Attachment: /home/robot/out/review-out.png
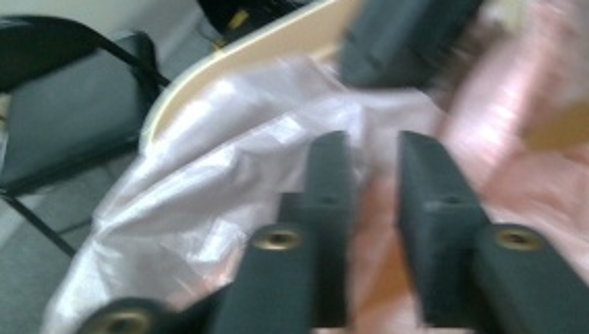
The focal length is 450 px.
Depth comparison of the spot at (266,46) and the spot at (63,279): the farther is the spot at (63,279).
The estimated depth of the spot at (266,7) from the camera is 5.4 feet.
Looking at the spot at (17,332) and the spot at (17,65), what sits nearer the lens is the spot at (17,65).
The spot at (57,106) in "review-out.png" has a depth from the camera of 3.7 feet.
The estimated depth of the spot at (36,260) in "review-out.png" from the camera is 4.7 feet.
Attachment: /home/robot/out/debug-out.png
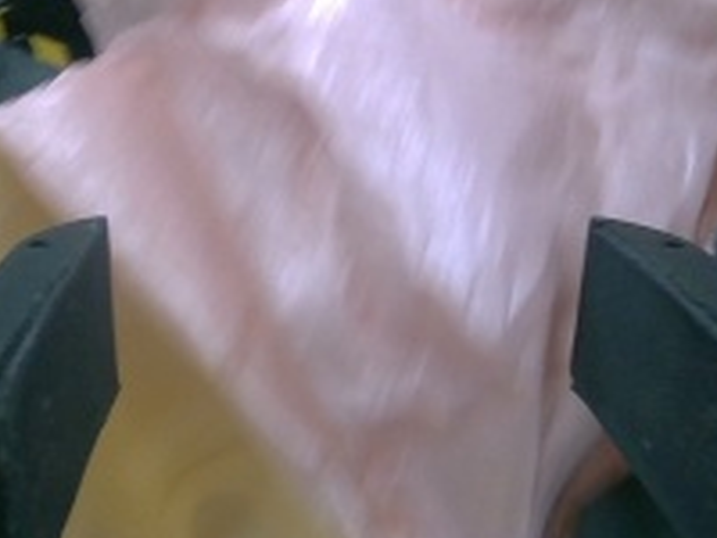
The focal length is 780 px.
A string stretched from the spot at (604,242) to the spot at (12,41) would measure 5.6 feet.
